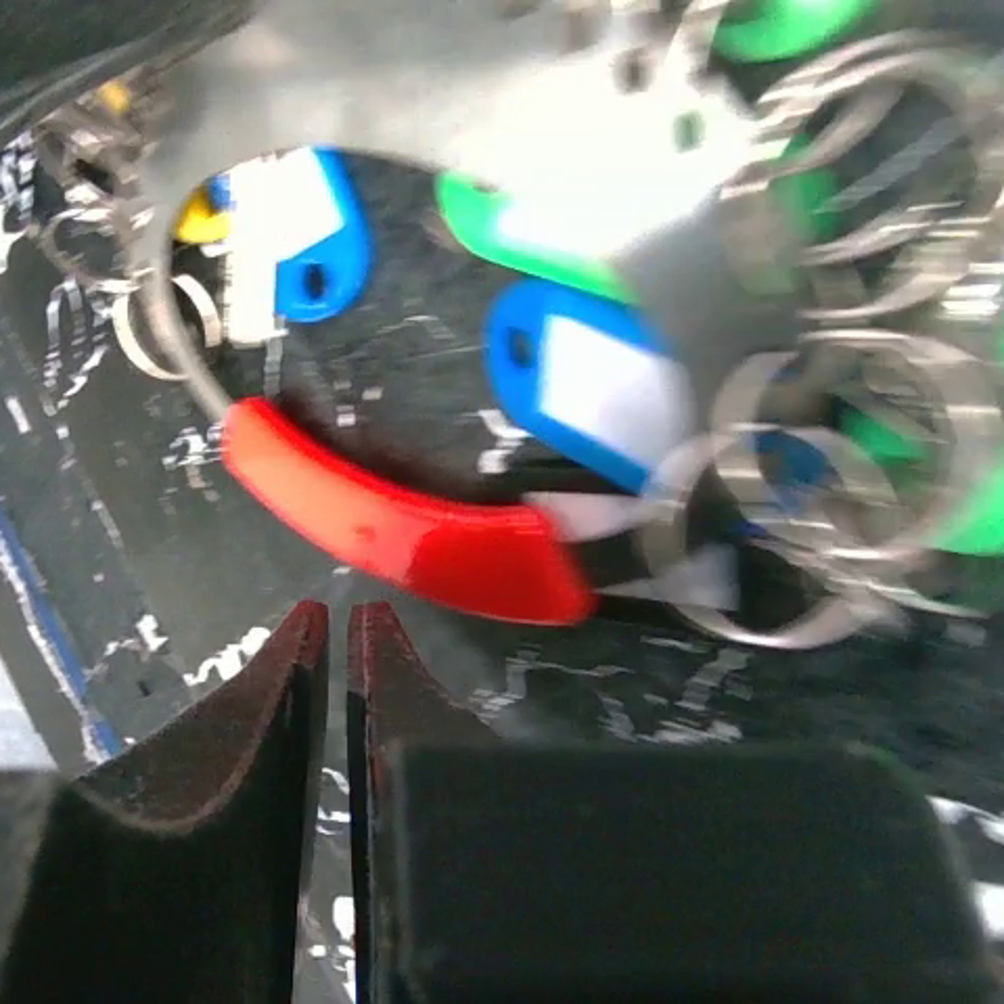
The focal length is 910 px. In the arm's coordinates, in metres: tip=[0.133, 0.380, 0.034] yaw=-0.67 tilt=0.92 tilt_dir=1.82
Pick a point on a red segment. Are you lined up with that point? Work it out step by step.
Red segment: at (475, 555)
Going straight down, the gripper lands at: (409, 585)
Error right in the picture ≈ 0.022 m
Error up in the picture ≈ 0.015 m
Picture right, in the arm's axes = (cos(yaw), sin(yaw)) = (cos(-0.67), sin(-0.67)) = (0.784, -0.621)
Picture up, in the arm's axes = (-sin(yaw), cos(yaw)) = (0.621, 0.784)
Move = error right * picture right + error up * picture up = 0.022 * (0.784, -0.621) + 0.015 * (0.621, 0.784) = (0.027, -0.002) m
Target = tip + move = (0.133, 0.380) + (0.027, -0.002) = (0.160, 0.378) m
Distance to move = sqrt(0.027^2 + (-0.002)^2) = 0.027 m
Lined up (within 0.02 m)? 0.027 >= 0.02, so no
